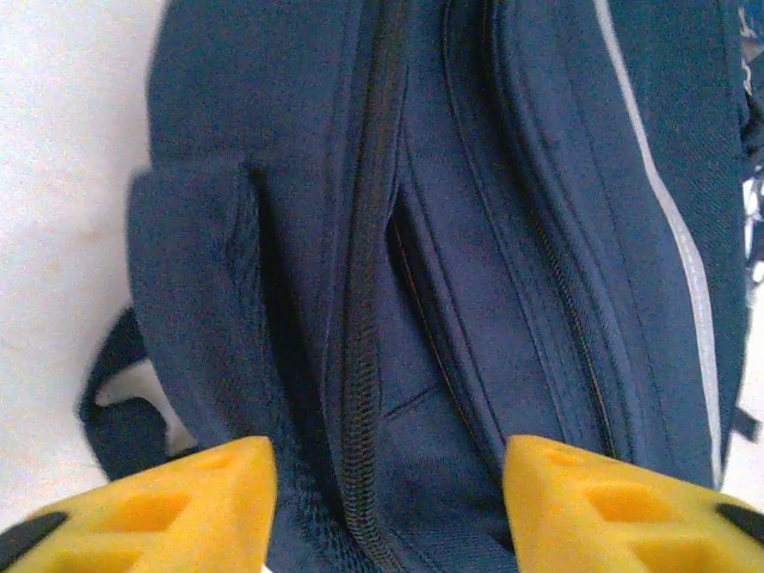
Q: In gripper-forward terms, how far away is the zipper @ (359,418) from the tips? I need it in m.
A: 0.014m
Q: Left/right offset of the zipper @ (359,418) with respect to the end effector? I need it in m.
A: left: 0.007m
